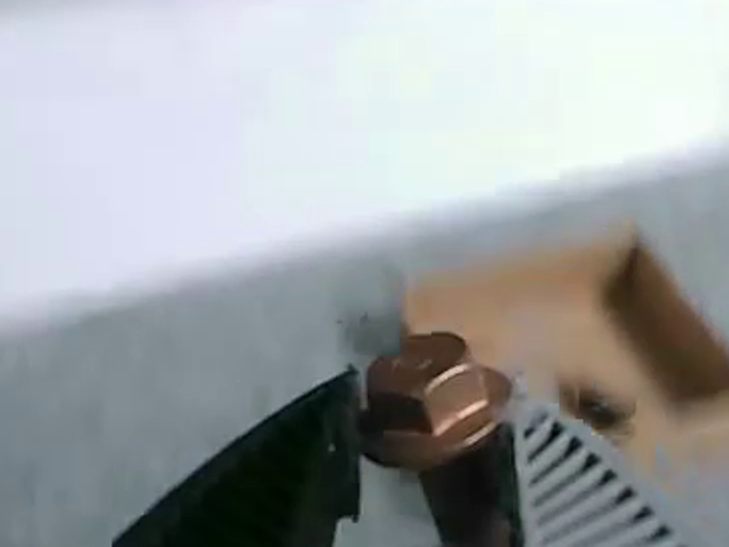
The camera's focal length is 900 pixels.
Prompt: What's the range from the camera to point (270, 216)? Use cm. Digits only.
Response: 59.0

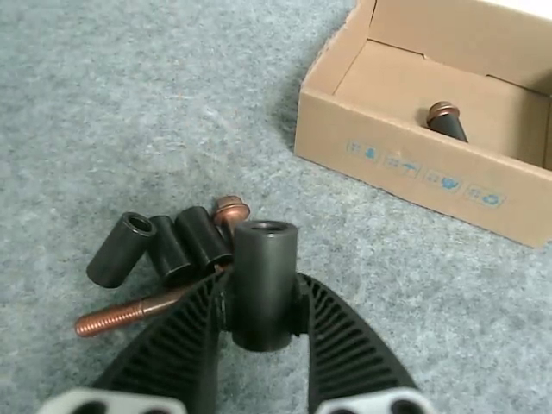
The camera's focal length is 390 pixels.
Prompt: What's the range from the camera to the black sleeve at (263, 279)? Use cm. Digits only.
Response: 11.4

